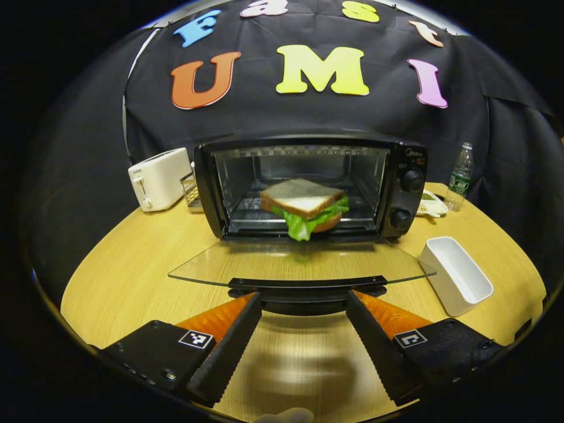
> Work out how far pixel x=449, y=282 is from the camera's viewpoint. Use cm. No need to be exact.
14 cm
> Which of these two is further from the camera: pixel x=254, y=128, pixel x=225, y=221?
Pixel x=254, y=128
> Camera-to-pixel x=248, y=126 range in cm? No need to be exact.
57 cm
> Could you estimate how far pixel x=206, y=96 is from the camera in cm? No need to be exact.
52 cm
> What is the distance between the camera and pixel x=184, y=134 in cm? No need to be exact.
59 cm
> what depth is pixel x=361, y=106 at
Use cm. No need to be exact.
50 cm
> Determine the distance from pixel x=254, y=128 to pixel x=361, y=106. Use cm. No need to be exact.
38 cm
